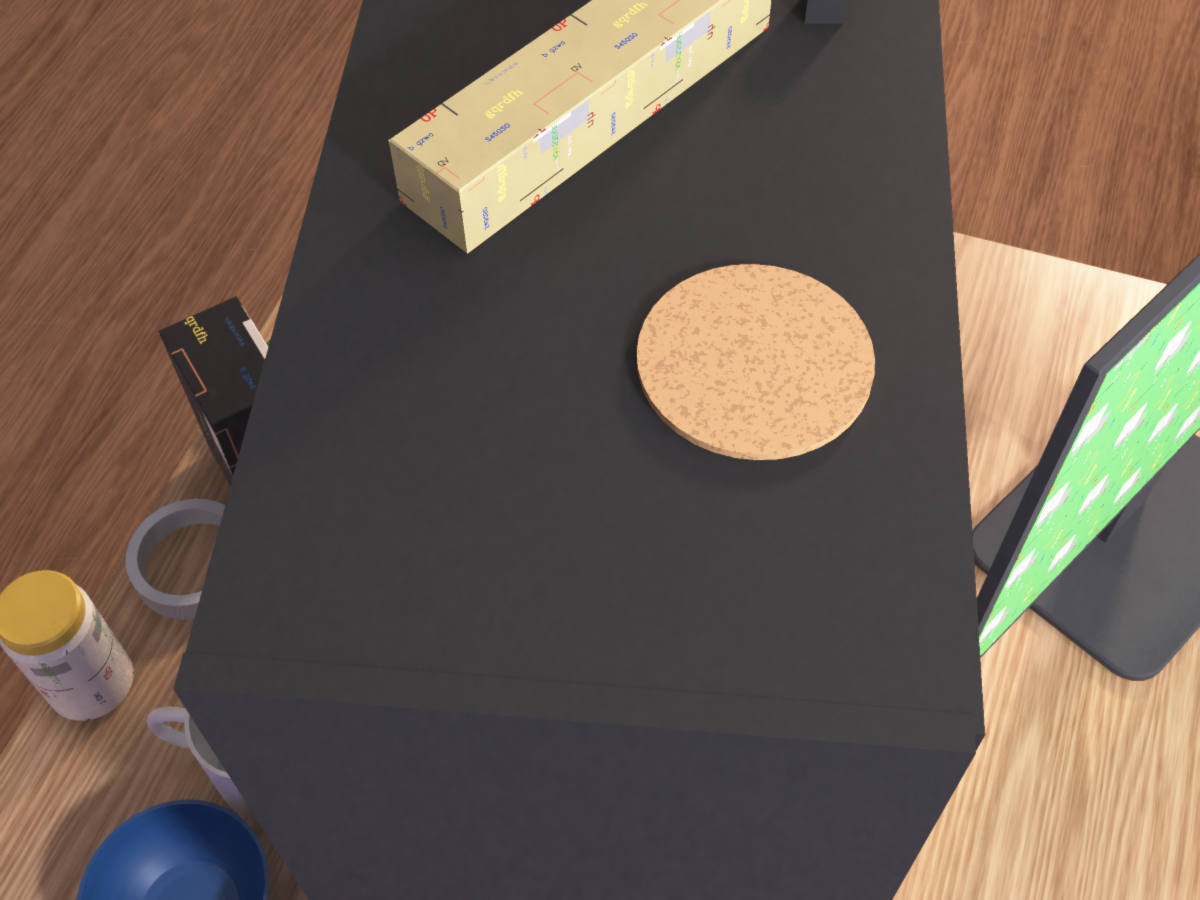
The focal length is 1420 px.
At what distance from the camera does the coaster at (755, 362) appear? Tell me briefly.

About 55.4 cm from the camera.

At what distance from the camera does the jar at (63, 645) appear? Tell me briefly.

About 94.4 cm from the camera.

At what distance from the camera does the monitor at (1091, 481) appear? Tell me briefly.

About 77.9 cm from the camera.

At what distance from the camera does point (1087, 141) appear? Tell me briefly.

About 253.9 cm from the camera.

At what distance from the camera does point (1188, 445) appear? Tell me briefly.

About 114.2 cm from the camera.

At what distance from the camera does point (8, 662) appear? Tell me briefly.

About 200.2 cm from the camera.

